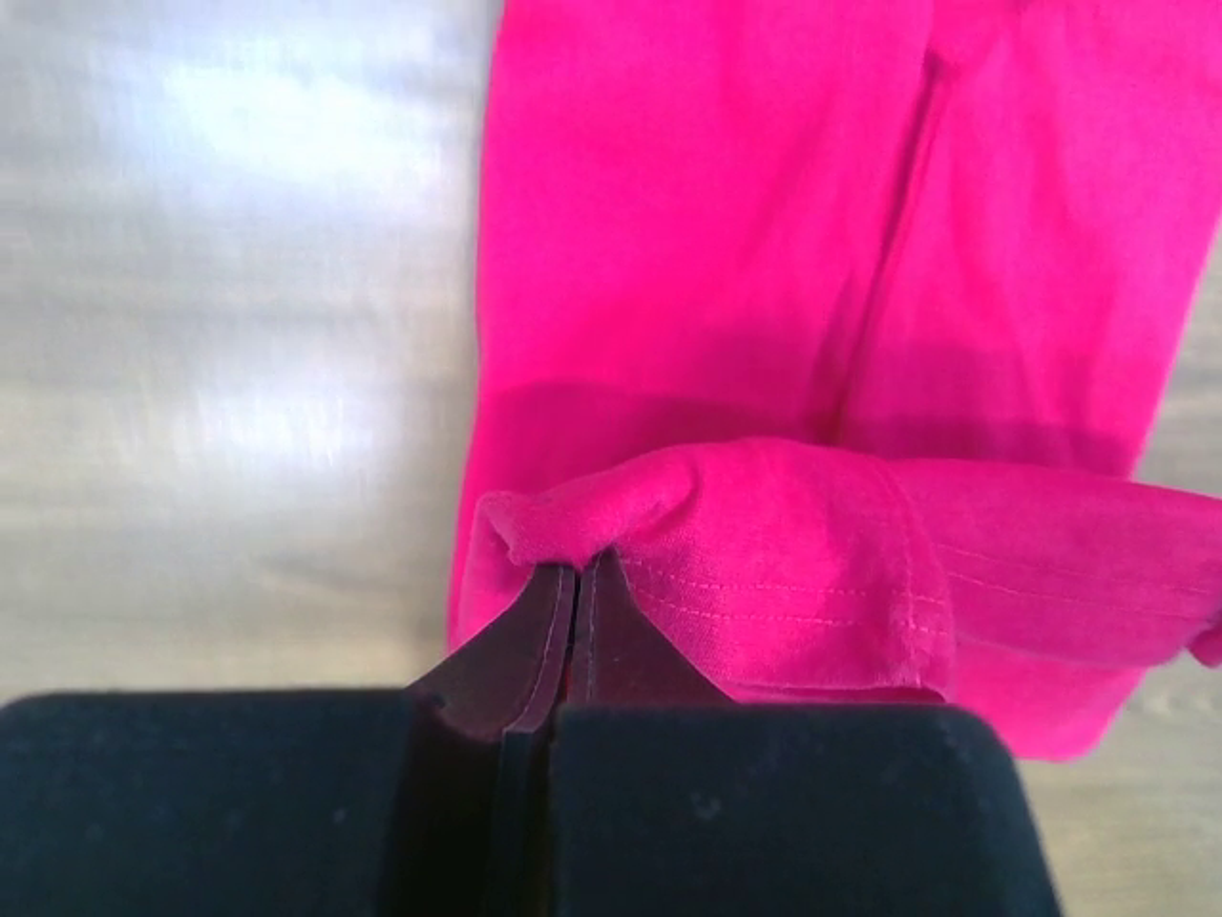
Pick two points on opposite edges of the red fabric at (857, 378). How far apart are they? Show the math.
Physical size ≈ 21.1 cm
Edges: (480, 378), (1163, 378)
Size in the image = 1163 - 480 = 683 px
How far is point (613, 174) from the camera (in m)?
0.194
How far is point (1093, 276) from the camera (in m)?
0.219
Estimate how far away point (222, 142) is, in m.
0.186
